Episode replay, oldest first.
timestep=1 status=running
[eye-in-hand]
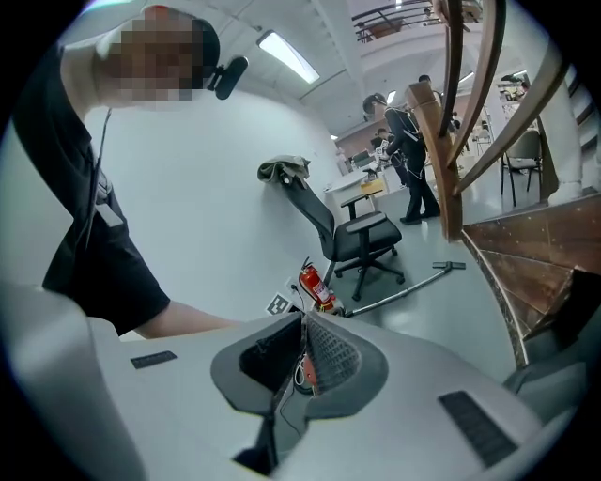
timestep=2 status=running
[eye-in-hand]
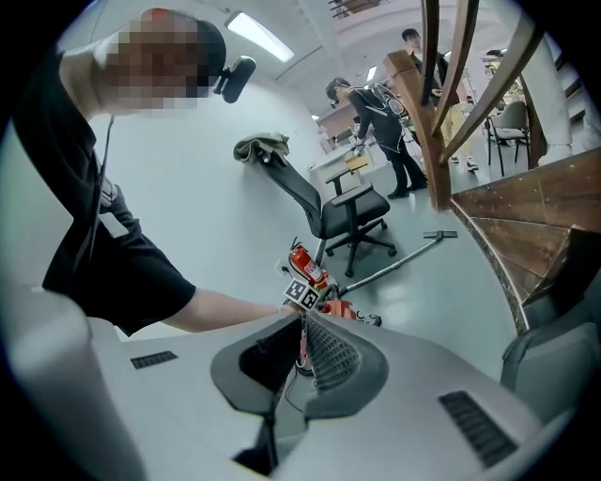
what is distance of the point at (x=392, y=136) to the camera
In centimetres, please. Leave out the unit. 112.2
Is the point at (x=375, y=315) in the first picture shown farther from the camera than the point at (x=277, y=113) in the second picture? No.
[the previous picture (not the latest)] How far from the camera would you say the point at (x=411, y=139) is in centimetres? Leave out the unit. 102.6
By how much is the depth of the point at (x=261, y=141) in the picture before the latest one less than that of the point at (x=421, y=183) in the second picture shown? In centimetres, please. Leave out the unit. 20.2
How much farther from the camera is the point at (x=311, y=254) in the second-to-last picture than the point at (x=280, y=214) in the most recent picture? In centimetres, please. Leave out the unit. 18.4
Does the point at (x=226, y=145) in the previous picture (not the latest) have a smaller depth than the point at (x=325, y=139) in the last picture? Yes.
